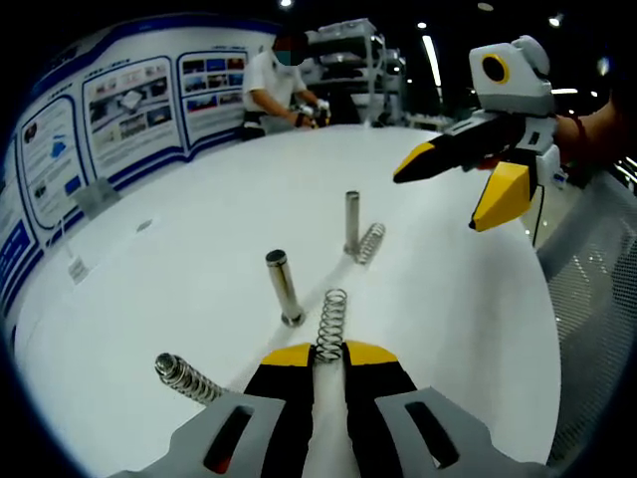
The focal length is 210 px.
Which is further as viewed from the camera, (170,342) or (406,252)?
(406,252)

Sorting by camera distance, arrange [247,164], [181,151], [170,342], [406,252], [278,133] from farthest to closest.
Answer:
[181,151]
[278,133]
[247,164]
[406,252]
[170,342]

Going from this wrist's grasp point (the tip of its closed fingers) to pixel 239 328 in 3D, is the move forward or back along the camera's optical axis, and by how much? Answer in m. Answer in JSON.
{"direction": "forward", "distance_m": 0.022}

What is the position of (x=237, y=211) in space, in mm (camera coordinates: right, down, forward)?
(-127, -48, 294)

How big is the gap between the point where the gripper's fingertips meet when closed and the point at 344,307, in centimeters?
3.8

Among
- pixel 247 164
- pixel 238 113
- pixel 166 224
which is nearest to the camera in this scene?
pixel 166 224

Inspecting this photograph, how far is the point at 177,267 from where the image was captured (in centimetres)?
19.7

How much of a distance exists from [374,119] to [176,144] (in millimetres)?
1832

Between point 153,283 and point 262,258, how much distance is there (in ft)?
0.439

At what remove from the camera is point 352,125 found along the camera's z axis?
4.562ft

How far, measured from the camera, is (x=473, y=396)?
0.078m

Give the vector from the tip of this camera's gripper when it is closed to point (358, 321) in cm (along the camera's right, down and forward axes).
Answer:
(2.1, -0.5, 2.3)

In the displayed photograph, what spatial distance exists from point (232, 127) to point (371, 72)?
1634mm

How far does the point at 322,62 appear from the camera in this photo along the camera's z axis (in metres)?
2.569

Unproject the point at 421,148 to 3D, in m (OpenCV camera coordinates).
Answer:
(0.084, -0.081, 0.153)

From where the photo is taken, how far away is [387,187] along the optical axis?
32.8 cm

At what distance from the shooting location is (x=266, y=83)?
1081 millimetres

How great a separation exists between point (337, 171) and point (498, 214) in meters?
0.359

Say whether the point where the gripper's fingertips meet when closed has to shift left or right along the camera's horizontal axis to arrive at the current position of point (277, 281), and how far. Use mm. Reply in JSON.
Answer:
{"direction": "left", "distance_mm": 29}

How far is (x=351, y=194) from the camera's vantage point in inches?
6.59

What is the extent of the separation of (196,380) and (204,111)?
8.070 feet

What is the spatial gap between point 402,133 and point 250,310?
1173 millimetres

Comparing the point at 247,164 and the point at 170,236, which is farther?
the point at 247,164

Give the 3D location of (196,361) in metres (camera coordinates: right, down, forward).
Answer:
(-0.089, 0.082, 0.112)

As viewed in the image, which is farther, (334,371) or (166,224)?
(166,224)

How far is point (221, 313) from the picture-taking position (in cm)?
14.9

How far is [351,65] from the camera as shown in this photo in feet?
8.750
